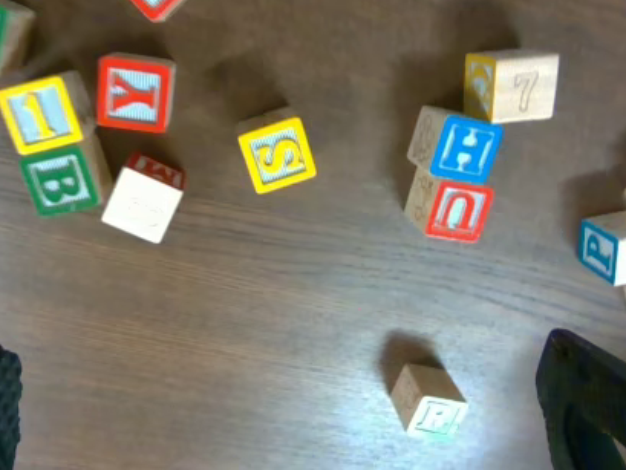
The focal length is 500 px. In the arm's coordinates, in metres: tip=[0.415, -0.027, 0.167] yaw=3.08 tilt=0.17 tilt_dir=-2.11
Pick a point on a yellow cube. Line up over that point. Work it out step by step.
Yellow cube: pixel (274, 147)
Going straight down, the gripper lands at: (236, 157)
Offset right in the picture ≈ 0.016 m
Offset up in the picture ≈ 0.012 m
Picture right, in the arm's axes = (cos(yaw), sin(yaw)) = (cos(3.08), sin(3.08)) = (-0.998, 0.062)
Picture up, in the arm's axes = (-sin(yaw), cos(yaw)) = (-0.062, -0.998)
Move = offset right × picture right + offset up × picture up = 0.016 × (-0.998, 0.062) + 0.012 × (-0.062, -0.998) = (-0.017, -0.011) m
Target = tip + move = (0.415, -0.027) + (-0.017, -0.011) = (0.398, -0.038) m
Length of the move = √((-0.017)² + (-0.011)²) = 0.02025 m
Lined up already (within 0.02 m)? 0.02025 ≥ 0.02, so no
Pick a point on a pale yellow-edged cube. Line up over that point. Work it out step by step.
Pale yellow-edged cube: pixel (510, 77)
Going straight down, the gripper lands at: (236, 157)
Offset right in the picture ≈ 0.126 m
Offset up in the picture ≈ 0.045 m
Picture right, in the arm's axes = (cos(yaw), sin(yaw)) = (cos(3.08), sin(3.08)) = (-0.998, 0.062)
Picture up, in the arm's axes = (-sin(yaw), cos(yaw)) = (-0.062, -0.998)
Move = offset right × picture right + offset up × picture up = 0.126 × (-0.998, 0.062) + 0.045 × (-0.062, -0.998) = (-0.129, -0.037) m
Target = tip + move = (0.415, -0.027) + (-0.129, -0.037) = (0.286, -0.064) m
Length of the move = √((-0.129)² + (-0.037)²) = 0.134 m
Lined up already (within 0.02 m)? 0.134 ≥ 0.02, so no
